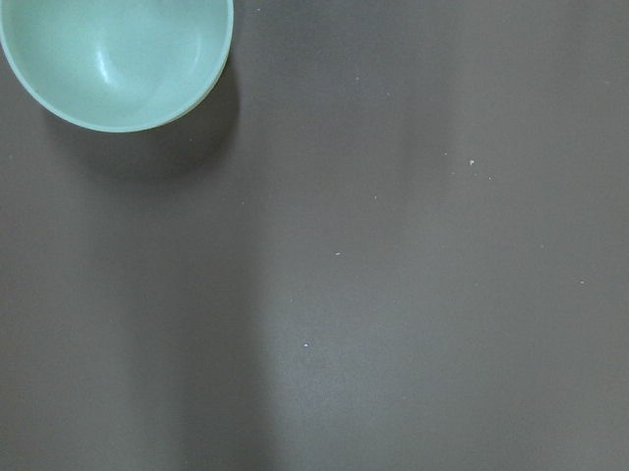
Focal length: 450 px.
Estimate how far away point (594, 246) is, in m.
0.333
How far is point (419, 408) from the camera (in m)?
0.342
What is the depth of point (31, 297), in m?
0.328
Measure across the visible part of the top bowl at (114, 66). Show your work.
Physical size ≈ 12.3 cm
Opposite edges: (11, 66), (223, 66)
Size in pixels = 223 - 11 = 212 px
